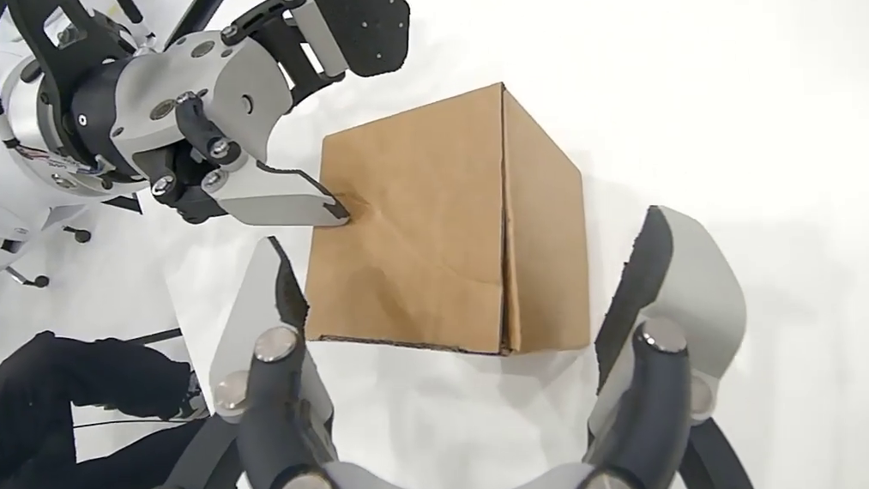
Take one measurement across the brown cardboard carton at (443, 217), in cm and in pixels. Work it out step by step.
Actual size ≈ 8.4 cm
Edges: (439, 101), (449, 349)
Size in pixels = √((449 − 439)² + (349 − 101)²) = 248 px
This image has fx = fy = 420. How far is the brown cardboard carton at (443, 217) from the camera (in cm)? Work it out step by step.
Depth = focal length × actual size / size in pixels = 420 × 8.4 / 248 = 14.2 cm
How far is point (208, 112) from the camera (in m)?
0.165
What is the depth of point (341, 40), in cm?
20.3
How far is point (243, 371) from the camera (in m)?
0.076
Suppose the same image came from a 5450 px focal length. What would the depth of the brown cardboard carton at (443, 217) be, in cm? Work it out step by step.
Depth = focal length × actual size / size in pixels = 5450 × 8.4 / 248 = 184.6 cm
